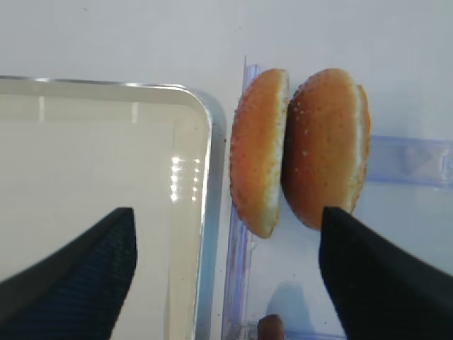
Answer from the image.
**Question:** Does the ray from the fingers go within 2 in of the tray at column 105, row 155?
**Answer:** No.

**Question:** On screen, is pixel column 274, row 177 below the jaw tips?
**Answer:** No.

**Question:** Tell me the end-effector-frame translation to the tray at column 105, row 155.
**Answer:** Left 3.8 in, down 1.2 in and forward 6.0 in.

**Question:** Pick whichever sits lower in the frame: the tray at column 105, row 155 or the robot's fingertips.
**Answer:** The robot's fingertips.

